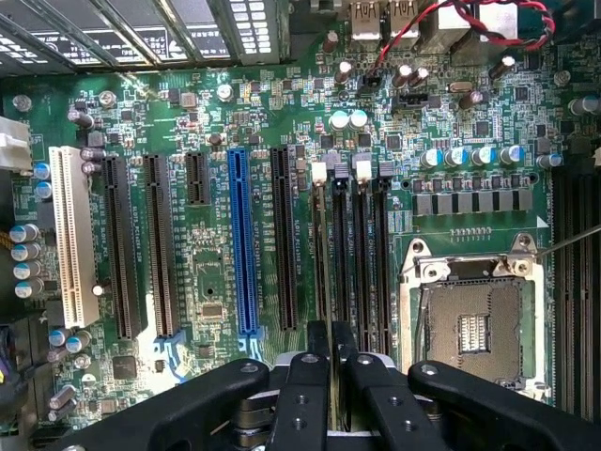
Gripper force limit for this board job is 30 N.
Roughly how far is the empty processor socket @ (x=473, y=324) from the motherboard @ (x=211, y=272) in the actual scene? [millimeters] Number only.
139
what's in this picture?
A black gripper is reaching in over a green computer motherboard with expansion slots, memory slots and a CPU socket.
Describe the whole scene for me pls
The view looks down into a computer case at a green circuit board, with a row of white, black and blue expansion slots on the left and a CPU socket with a metal frame on the right. Long dark memory slots sit on both sides of the socket, and a twisted red and black cable runs along the top. A black two-sided gripper comes in from the bottom edge.
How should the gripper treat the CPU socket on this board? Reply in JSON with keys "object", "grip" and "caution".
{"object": "CPU socket", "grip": "do not grip; keep the fingers clear of the contact area", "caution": "the contacts bend easily, so avoid touching or pressing on them"}
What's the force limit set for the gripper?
30 N
